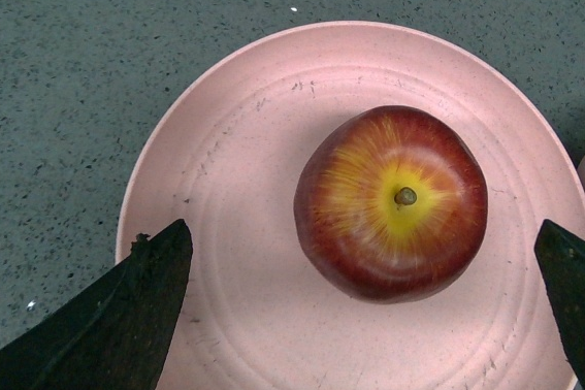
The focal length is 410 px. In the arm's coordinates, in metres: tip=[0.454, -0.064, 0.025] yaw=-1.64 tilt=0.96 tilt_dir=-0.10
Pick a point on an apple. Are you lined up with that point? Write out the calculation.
Apple: at (390, 200)
Where the gripper would land if lowered straight down: (338, 273)
Gap right in the image ≈ 0.018 m
Gap up in the image ≈ 0.024 m
Image right, in the arm's axes = (cos(yaw), sin(yaw)) = (cos(-1.64), sin(-1.64)) = (-0.069, -0.998)
Image up, in the arm's axes = (-sin(yaw), cos(yaw)) = (0.998, -0.069)
Move = gap right × image right + gap up × image up = 0.018 × (-0.069, -0.998) + 0.024 × (0.998, -0.069) = (0.023, -0.020) m
Goal = tip + move = (0.454, -0.064) + (0.023, -0.020) = (0.477, -0.084) m
Distance to move = √(0.023² + (-0.020)²) = 0.030 m
Lined up (within 0.02 m)? 0.030 ≥ 0.02, so no
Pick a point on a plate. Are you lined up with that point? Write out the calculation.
Plate: at (266, 331)
Where the gripper would land if lowered straight down: (338, 273)
Gap right in the image ≈ -0.028 m
Gap up in the image ≈ -0.018 m
Image right, in the arm's axes = (cos(yaw), sin(yaw)) = (cos(-1.64), sin(-1.64)) = (-0.069, -0.998)
Image up, in the arm's axes = (-sin(yaw), cos(yaw)) = (0.998, -0.069)
Move = gap right × image right + gap up × image up = -0.028 × (-0.069, -0.998) + (-0.018) × (0.998, -0.069) = (-0.016, 0.029) m
Goal = tip + move = (0.454, -0.064) + (-0.016, 0.029) = (0.438, -0.035) m
Distance to move = √((-0.016)² + 0.029²) = 0.033 m
Lined up (within 0.02 m)? 0.033 ≥ 0.02, so no
